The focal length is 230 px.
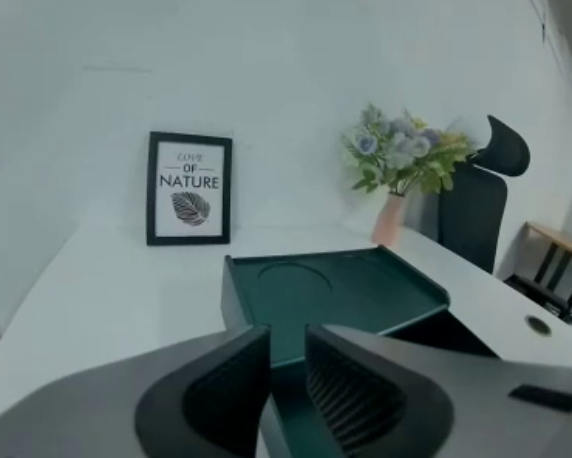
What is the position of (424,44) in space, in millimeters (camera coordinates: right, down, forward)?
(392, -511, 483)

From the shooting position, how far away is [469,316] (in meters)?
0.343

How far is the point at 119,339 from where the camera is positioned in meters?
0.208

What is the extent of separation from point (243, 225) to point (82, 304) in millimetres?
337

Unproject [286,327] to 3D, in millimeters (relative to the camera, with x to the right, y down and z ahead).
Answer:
(1, 85, 195)

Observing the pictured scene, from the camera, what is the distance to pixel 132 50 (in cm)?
28.9

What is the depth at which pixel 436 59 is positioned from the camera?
1.705 feet

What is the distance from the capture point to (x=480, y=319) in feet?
1.102

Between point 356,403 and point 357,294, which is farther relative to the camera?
point 357,294

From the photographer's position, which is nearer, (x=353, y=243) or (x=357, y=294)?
(x=357, y=294)

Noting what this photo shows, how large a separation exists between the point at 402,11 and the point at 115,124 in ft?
2.360

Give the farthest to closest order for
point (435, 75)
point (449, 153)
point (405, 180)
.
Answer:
1. point (435, 75)
2. point (405, 180)
3. point (449, 153)

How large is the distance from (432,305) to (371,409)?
0.242m

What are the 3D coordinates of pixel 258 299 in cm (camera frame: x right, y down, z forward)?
(-2.6, 6.8, 22.0)

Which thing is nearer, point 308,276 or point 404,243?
point 308,276

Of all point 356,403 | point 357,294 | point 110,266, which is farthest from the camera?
point 110,266

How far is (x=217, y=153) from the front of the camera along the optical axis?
0.410 metres

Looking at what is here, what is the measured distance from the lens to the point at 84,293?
24.5 centimetres

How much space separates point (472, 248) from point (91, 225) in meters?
1.136

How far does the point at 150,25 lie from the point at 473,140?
1071mm

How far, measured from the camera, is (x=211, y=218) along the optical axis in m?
0.419

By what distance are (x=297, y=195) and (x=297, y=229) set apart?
8.1cm

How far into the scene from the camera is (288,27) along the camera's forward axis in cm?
36.5
